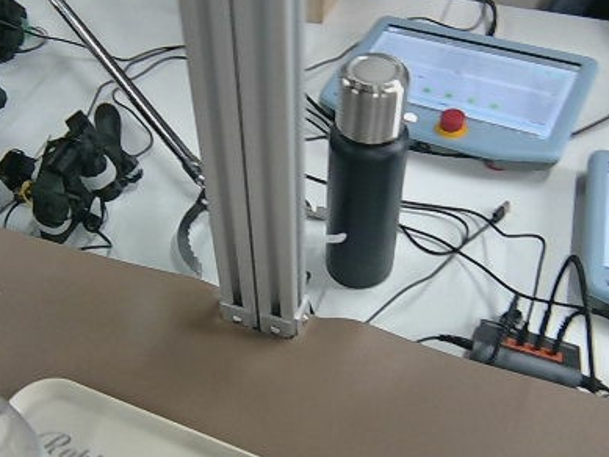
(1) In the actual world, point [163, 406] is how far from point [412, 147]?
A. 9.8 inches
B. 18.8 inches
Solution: B.
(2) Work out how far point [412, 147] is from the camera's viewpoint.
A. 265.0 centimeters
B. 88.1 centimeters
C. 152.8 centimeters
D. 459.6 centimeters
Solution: B.
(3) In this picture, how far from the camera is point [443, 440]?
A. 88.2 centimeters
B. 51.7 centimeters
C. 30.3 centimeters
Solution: B.
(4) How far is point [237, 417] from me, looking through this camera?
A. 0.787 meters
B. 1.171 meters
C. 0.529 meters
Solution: C.
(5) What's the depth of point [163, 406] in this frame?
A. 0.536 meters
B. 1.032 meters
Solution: A.
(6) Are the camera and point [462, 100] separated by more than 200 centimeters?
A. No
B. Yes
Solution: A.
